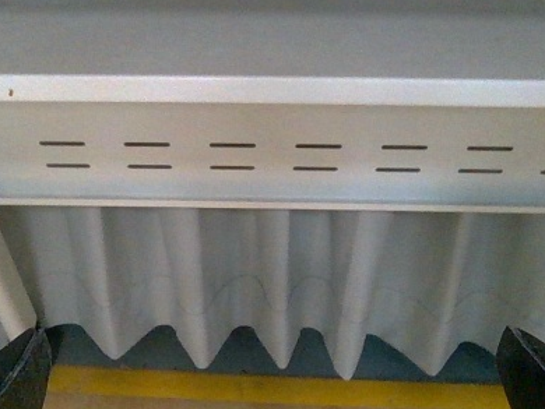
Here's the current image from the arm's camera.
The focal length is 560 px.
1. Give the pixel coordinates of the grey slotted panel.
x=327, y=159
2. Checking: how far is the surface at x=83, y=362 from the pleated white curtain at x=299, y=293?
About 33.1 centimeters
3. What is the Euclidean distance between the surface at x=95, y=177 and the surface at x=540, y=370?
About 55.7 centimeters
4. Which one is farther, camera-wise: the surface at x=506, y=349 or the surface at x=530, y=251?
The surface at x=530, y=251
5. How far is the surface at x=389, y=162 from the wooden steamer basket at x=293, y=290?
No wooden steamer basket in view
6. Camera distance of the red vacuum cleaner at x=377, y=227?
Not in frame
